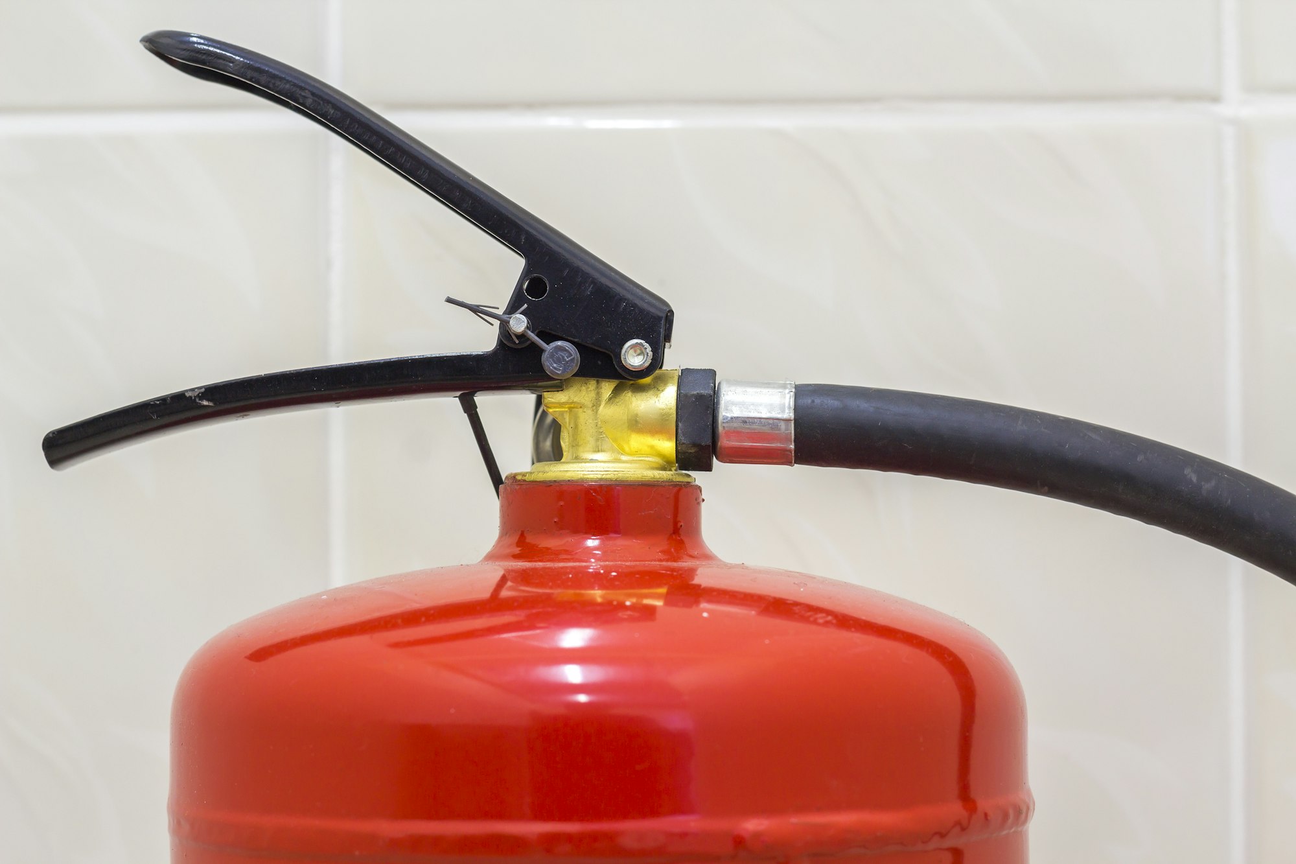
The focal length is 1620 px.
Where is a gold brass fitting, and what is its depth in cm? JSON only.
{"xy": [613, 431], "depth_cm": 28.9}
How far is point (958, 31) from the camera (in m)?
0.380
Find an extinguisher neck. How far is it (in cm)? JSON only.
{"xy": [600, 523], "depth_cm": 28.5}
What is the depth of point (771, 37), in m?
0.381
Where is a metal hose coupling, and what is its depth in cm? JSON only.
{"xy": [754, 422], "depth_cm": 28.4}
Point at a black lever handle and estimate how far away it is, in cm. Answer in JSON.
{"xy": [514, 362], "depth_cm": 28.6}
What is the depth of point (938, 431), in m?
0.284
